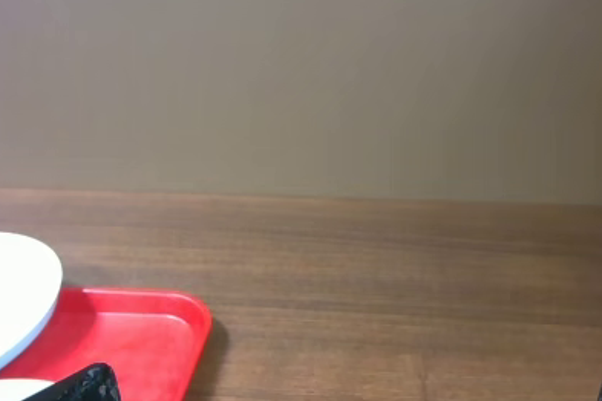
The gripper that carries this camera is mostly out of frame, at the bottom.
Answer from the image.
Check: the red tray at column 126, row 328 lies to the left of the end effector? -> yep
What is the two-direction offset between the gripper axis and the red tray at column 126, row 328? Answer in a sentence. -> Move the gripper 181 millimeters left and 173 millimeters down.
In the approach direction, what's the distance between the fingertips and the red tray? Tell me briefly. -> Close to 235 millimeters.
